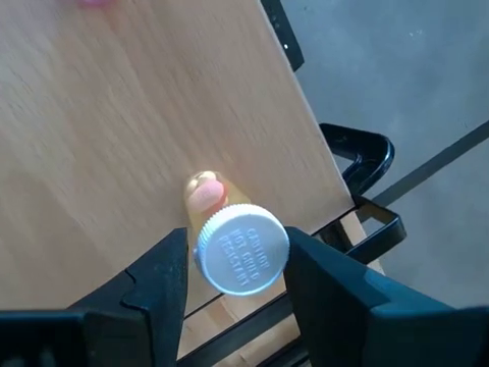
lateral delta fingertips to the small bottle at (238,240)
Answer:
left 0.1 inches
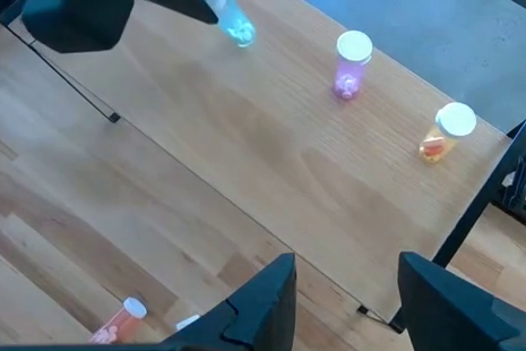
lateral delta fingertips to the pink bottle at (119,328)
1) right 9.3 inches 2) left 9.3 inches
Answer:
2) left 9.3 inches
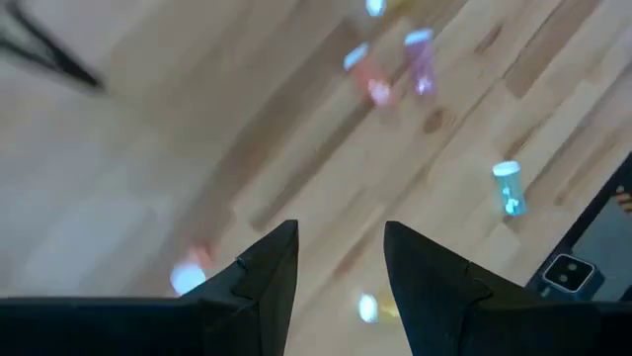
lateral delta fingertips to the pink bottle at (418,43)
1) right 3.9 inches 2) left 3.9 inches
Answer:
1) right 3.9 inches
